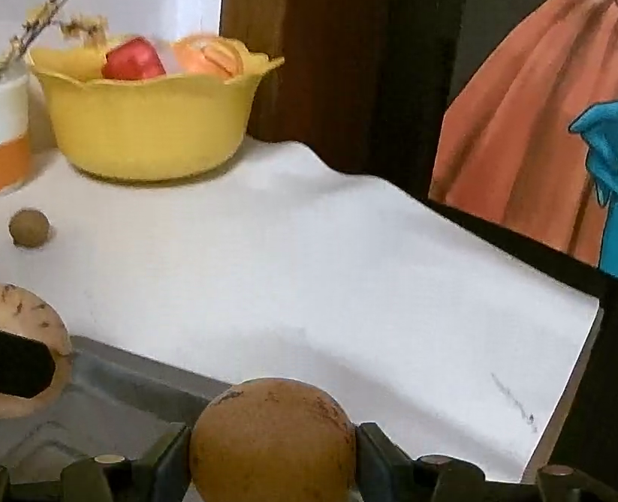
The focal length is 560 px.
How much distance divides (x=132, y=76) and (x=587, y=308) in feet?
1.242

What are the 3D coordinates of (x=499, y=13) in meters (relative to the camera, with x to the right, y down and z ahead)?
(0.228, -0.286, 0.602)

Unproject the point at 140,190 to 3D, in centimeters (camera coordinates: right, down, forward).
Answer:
(-13.7, -5.1, 44.6)

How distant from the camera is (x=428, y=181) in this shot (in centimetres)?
73.7

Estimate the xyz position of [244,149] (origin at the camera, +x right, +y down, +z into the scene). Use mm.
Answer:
(-62, -99, 538)

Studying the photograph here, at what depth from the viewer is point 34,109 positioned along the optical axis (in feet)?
1.508

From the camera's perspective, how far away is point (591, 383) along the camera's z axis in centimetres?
69.1

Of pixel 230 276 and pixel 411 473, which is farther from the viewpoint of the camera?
pixel 230 276

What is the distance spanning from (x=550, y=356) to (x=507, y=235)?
1.348 feet

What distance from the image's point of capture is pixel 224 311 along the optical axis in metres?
0.314

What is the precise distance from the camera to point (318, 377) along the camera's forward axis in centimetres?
27.4

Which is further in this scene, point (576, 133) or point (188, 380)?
point (576, 133)

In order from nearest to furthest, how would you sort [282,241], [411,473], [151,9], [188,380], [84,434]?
1. [411,473]
2. [84,434]
3. [188,380]
4. [282,241]
5. [151,9]

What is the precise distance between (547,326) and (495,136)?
0.377 m

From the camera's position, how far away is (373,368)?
11.30 inches

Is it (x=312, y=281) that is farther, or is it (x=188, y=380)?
(x=312, y=281)

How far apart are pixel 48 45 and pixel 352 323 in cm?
39.1

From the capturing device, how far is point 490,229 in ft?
2.346

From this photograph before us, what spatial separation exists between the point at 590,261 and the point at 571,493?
648 mm

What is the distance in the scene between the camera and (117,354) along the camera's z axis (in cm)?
24.4

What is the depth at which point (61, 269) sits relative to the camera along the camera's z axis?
0.329 metres

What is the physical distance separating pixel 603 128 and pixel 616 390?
350mm

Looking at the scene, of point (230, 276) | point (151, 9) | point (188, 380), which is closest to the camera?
point (188, 380)
